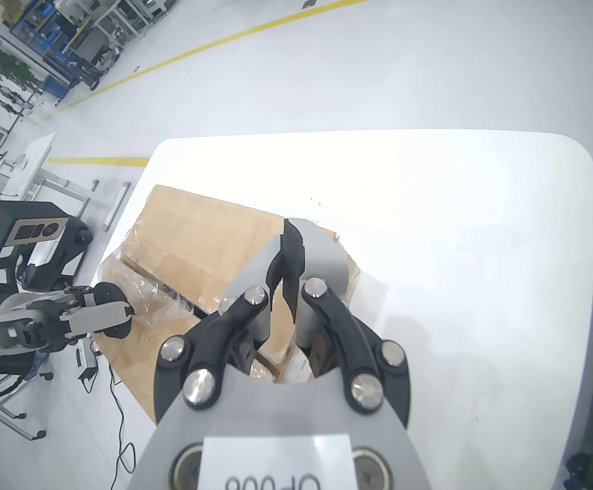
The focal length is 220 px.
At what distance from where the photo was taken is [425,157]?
33.5cm

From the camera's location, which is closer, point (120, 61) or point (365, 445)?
point (365, 445)

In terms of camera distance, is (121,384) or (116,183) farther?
(116,183)

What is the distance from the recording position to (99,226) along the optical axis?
1854mm

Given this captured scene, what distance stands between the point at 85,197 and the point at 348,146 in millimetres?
2667

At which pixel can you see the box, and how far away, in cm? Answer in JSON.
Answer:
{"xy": [185, 223], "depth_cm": 28.6}

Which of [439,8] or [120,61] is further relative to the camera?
[120,61]

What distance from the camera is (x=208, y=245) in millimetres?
255

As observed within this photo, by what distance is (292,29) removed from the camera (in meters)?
1.667

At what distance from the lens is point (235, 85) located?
67.93 inches

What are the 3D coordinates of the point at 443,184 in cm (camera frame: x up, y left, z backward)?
(7.5, -22.5, -31.3)

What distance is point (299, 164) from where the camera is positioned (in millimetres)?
438

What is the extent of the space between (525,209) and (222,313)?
379 mm

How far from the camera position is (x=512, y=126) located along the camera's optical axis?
33.31 inches

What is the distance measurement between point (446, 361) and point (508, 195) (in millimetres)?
229

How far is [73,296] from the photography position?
0.731 ft

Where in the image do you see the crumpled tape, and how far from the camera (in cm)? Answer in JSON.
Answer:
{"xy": [152, 297], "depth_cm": 26.8}

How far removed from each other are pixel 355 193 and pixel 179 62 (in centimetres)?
294.1

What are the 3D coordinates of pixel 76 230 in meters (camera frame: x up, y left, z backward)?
(0.047, 1.728, -1.715)
